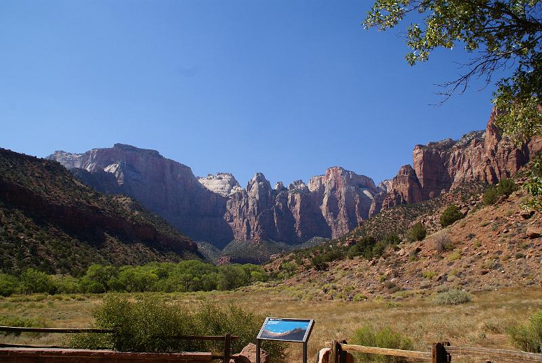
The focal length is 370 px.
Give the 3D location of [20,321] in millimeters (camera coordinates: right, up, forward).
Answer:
(-12669, -7097, 18906)

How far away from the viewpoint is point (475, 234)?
1321 inches

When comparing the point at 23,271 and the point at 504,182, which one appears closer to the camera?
the point at 504,182

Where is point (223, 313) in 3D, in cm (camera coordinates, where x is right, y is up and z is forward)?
(-188, -526, 1494)

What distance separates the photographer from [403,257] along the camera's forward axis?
38.5 metres

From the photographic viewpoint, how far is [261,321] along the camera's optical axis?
46.9ft

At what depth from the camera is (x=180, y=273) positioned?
231 feet

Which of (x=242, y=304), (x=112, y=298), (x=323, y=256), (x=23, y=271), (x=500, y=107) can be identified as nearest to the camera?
(x=500, y=107)

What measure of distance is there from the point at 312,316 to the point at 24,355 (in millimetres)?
17091

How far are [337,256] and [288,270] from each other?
1363cm

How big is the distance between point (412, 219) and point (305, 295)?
128 feet

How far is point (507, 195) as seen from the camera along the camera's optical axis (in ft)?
123

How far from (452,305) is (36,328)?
20.2m

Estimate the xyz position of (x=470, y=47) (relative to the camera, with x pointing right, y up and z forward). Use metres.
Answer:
(4.32, 2.90, 8.09)

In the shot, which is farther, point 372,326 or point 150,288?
point 150,288

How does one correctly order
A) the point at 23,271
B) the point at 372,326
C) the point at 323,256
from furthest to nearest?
1. the point at 323,256
2. the point at 23,271
3. the point at 372,326

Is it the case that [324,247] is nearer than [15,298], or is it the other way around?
[15,298]

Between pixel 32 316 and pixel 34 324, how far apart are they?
7.81 m

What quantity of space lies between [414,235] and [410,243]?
1187mm

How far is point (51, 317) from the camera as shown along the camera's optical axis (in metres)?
26.5

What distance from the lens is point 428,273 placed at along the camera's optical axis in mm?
31031

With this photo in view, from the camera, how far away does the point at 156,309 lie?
11000 millimetres

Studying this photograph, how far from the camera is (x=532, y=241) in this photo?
27250 millimetres
